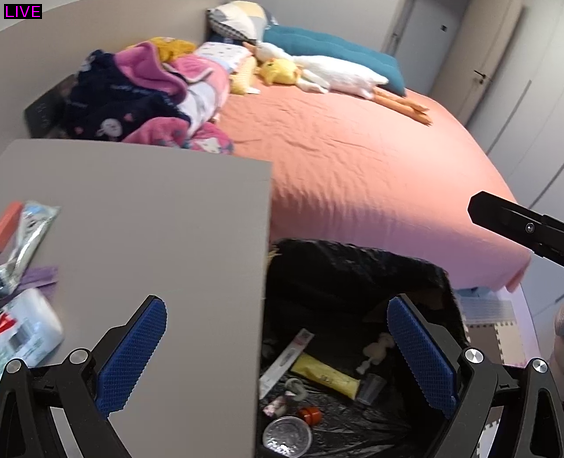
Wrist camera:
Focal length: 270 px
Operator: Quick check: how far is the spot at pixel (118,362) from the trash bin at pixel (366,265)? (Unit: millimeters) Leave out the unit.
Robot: 407
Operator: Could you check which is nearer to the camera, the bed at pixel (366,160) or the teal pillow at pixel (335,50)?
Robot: bed
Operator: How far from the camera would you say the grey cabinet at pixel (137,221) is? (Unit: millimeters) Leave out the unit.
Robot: 259
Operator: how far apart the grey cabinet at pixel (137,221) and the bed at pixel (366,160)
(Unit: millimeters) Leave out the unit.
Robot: 880
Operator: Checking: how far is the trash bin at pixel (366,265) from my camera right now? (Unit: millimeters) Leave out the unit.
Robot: 426
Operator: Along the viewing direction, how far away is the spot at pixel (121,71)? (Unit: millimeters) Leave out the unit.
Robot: 395
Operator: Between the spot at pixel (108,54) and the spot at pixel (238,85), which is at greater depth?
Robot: spot at pixel (238,85)
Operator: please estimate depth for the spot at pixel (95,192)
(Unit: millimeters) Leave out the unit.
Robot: 268
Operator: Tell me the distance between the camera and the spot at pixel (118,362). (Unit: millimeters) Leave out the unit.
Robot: 66
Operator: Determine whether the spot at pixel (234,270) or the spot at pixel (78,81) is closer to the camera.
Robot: spot at pixel (234,270)
